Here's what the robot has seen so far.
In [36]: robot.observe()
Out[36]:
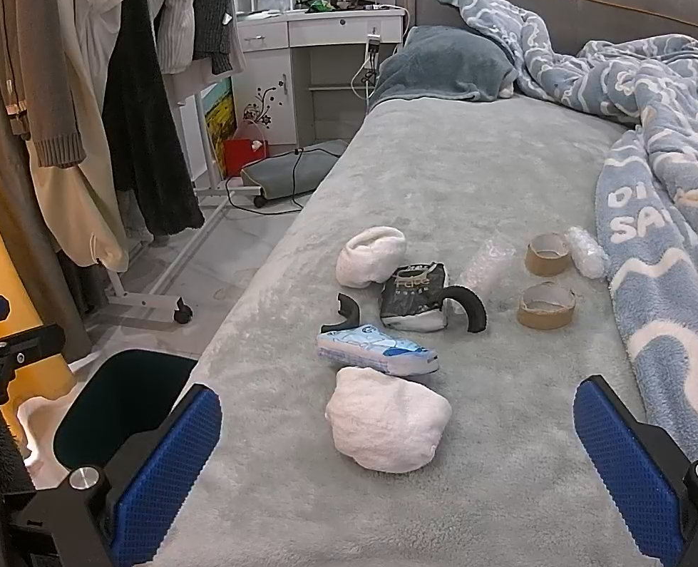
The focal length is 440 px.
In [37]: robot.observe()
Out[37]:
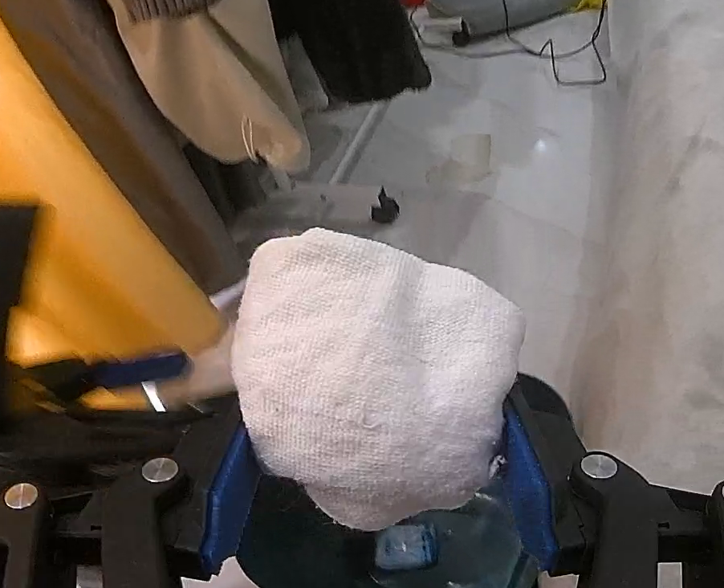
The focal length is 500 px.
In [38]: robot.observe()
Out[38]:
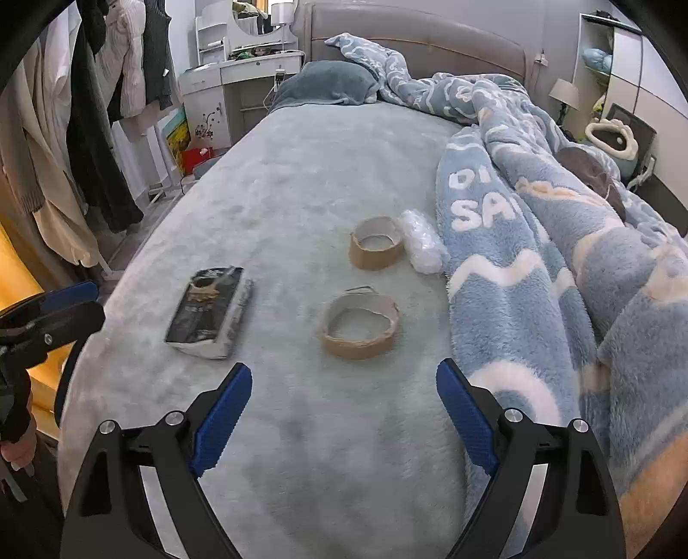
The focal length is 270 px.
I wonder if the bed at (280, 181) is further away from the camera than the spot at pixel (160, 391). Yes
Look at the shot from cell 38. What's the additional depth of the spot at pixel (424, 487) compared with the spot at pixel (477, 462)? 52 millimeters
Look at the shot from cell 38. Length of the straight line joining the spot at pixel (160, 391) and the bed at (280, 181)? 296 millimeters
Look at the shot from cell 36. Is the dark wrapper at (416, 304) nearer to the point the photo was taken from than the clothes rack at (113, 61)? Yes
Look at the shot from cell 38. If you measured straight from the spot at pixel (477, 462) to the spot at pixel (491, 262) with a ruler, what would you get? 163 millimeters
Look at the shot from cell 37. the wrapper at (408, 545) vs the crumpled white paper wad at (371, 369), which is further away The wrapper
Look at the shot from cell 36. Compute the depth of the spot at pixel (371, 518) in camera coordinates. 221 millimeters
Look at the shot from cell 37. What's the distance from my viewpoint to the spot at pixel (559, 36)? 1071 millimeters
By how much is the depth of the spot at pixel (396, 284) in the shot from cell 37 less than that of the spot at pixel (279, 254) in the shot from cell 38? 133 millimeters
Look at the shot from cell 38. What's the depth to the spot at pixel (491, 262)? 185 millimeters
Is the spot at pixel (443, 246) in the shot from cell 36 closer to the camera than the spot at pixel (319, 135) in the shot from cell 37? Yes
